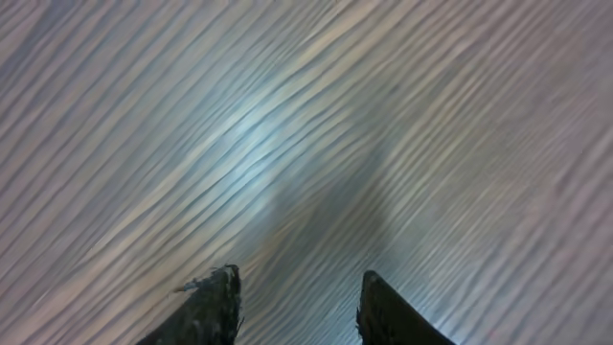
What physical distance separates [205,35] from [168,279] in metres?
0.14

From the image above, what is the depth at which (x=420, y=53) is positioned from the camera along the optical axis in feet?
0.60

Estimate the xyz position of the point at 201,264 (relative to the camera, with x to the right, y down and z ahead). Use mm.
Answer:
(-58, 53, 174)

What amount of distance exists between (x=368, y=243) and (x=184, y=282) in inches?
4.17

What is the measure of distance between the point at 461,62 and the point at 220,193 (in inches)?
6.29

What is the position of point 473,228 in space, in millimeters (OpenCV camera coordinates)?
(98, 33, 178)

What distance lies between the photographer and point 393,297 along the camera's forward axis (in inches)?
2.88

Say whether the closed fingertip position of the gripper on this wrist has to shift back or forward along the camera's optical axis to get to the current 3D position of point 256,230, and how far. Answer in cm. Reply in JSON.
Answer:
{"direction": "forward", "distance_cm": 8.1}

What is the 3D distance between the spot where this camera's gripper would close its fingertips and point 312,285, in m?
0.09

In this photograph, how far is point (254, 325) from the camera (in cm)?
17.3

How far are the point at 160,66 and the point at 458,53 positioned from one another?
17.5 centimetres

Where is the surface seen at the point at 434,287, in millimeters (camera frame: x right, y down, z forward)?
(74, 66, 177)

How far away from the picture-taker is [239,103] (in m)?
0.18

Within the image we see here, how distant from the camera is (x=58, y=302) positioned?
17.1 centimetres

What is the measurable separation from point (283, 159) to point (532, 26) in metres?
0.17

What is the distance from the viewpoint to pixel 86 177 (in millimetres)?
175

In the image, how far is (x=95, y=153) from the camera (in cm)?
17.5

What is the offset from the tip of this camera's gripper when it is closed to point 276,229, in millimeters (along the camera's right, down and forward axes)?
(-15, -2, 81)

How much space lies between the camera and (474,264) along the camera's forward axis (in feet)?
0.58

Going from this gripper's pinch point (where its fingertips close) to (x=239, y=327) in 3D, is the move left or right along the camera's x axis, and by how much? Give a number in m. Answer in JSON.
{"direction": "left", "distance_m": 0.036}

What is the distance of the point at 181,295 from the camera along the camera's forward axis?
17.3 centimetres

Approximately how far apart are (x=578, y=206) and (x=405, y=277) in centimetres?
11.0
